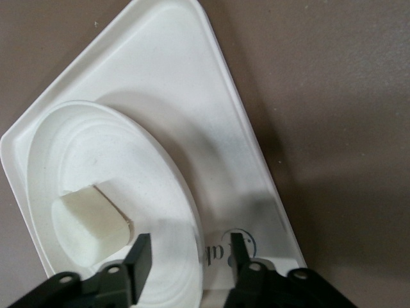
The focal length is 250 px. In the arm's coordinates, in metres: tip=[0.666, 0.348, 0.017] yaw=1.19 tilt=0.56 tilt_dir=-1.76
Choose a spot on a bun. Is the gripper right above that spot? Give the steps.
Bun: at (90, 221)
Going straight down, the gripper lands at: (197, 238)
Gap right in the picture ≈ -0.079 m
Gap up in the picture ≈ 0.005 m
Picture right, in the arm's axes = (cos(yaw), sin(yaw)) = (cos(1.19), sin(1.19)) = (0.372, 0.928)
Picture up, in the arm's axes = (-sin(yaw), cos(yaw)) = (-0.928, 0.372)
Move = gap right × picture right + gap up × picture up = -0.079 × (0.372, 0.928) + 0.005 × (-0.928, 0.372) = (-0.034, -0.071) m
Target = tip + move = (0.666, 0.348) + (-0.034, -0.071) = (0.632, 0.277) m
Length of the move = √((-0.034)² + (-0.071)²) = 0.079 m
Lined up (within 0.02 m)? 0.079 ≥ 0.02, so no
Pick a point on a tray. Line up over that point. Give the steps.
Tray: at (192, 84)
Going straight down, the gripper lands at: (197, 238)
Gap right in the picture ≈ -0.005 m
Gap up in the picture ≈ 0.104 m
Picture right, in the arm's axes = (cos(yaw), sin(yaw)) = (cos(1.19), sin(1.19)) = (0.372, 0.928)
Picture up, in the arm's axes = (-sin(yaw), cos(yaw)) = (-0.928, 0.372)
Move = gap right × picture right + gap up × picture up = -0.005 × (0.372, 0.928) + 0.104 × (-0.928, 0.372) = (-0.098, 0.034) m
Target = tip + move = (0.666, 0.348) + (-0.098, 0.034) = (0.568, 0.382) m
Length of the move = √((-0.098)² + 0.034²) = 0.104 m
Already lined up (within 0.02 m)? 0.104 ≥ 0.02, so no
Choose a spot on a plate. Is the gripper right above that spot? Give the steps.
Plate: at (128, 147)
Going straight down, the gripper lands at: (197, 238)
Gap right in the picture ≈ -0.065 m
Gap up in the picture ≈ 0.058 m
Picture right, in the arm's axes = (cos(yaw), sin(yaw)) = (cos(1.19), sin(1.19)) = (0.372, 0.928)
Picture up, in the arm's axes = (-sin(yaw), cos(yaw)) = (-0.928, 0.372)
Move = gap right × picture right + gap up × picture up = -0.065 × (0.372, 0.928) + 0.058 × (-0.928, 0.372) = (-0.078, -0.039) m
Target = tip + move = (0.666, 0.348) + (-0.078, -0.039) = (0.588, 0.309) m
Length of the move = √((-0.078)² + (-0.039)²) = 0.087 m
Lined up (within 0.02 m)? 0.087 ≥ 0.02, so no
